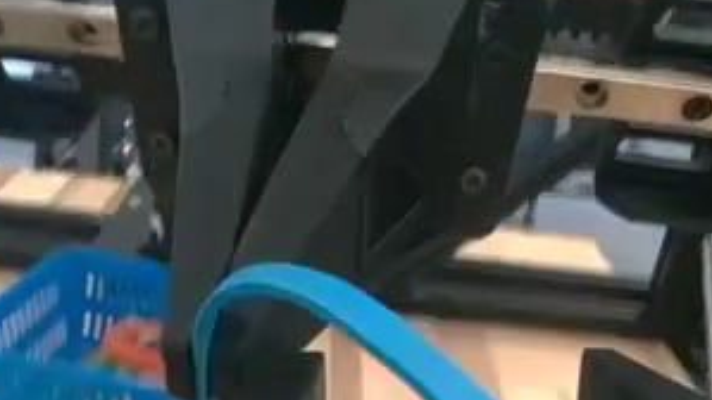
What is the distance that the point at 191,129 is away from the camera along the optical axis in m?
0.113

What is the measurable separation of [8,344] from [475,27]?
357 mm

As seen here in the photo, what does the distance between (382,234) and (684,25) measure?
71 millimetres

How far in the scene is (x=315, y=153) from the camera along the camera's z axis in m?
0.110

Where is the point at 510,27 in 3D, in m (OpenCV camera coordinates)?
(0.026, -0.028, 0.128)

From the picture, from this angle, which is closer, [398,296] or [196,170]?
[196,170]

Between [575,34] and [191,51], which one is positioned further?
[575,34]

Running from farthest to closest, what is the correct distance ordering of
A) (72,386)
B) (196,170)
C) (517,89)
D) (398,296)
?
(398,296) > (72,386) > (517,89) > (196,170)

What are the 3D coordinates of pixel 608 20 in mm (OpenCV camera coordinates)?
(47, -33, 144)

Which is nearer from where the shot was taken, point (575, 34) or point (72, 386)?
point (575, 34)

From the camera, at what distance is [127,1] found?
135 millimetres

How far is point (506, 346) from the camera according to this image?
21.09 inches

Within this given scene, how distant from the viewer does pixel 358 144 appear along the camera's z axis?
11.2 centimetres

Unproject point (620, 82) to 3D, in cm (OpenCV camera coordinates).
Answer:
(4.9, -2.2, 14.2)

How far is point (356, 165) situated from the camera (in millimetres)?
109

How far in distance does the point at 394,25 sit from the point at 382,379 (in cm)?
38.4

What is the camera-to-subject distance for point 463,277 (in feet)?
1.936

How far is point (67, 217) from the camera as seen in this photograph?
59.5 centimetres

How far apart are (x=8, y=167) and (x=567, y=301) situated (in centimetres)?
49.9

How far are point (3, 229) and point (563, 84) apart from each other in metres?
0.519

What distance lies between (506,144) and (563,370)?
413mm

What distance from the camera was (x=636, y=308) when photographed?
578 millimetres

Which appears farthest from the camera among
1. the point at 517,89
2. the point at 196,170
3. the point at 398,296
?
the point at 398,296
